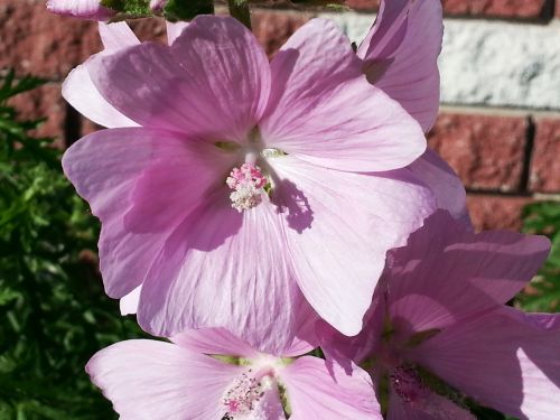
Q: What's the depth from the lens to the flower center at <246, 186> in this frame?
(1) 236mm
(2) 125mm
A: 1
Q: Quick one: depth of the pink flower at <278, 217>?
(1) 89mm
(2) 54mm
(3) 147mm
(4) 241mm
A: 4
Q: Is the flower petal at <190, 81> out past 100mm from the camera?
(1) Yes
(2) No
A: 1
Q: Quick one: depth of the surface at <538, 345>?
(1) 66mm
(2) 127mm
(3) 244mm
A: 3
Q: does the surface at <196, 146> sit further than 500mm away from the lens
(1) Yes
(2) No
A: 2
